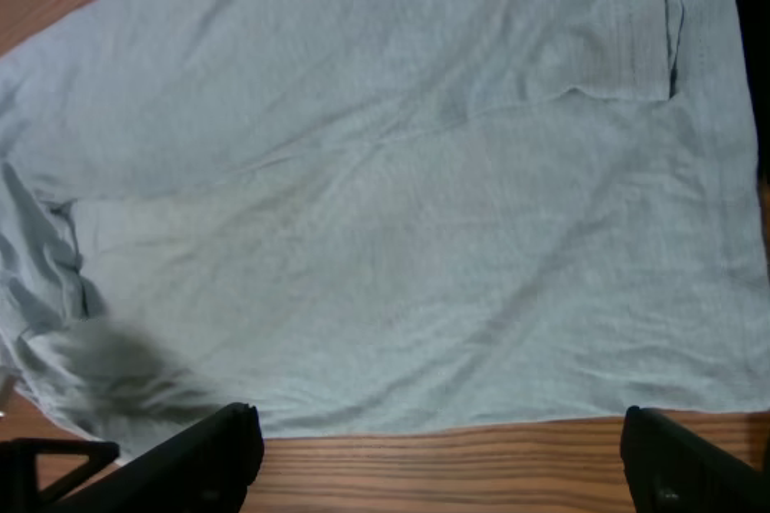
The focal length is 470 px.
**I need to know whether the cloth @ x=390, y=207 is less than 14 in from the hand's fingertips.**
Yes.

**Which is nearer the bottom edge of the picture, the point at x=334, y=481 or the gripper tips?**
The point at x=334, y=481.

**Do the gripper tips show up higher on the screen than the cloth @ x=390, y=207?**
No.

